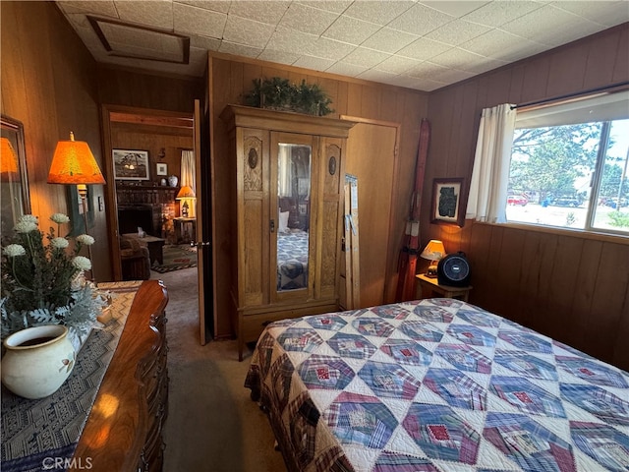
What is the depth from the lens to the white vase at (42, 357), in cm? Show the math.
Edges: (1, 361), (75, 361)
True size across the line of sight: about 20.3 cm
Size in the image = 75 - 1 = 74 px
Focal length: about 300 px
Distance from the camera = focal length * true size / size in the image = 300 * 20.3 / 74 = 82.3 cm
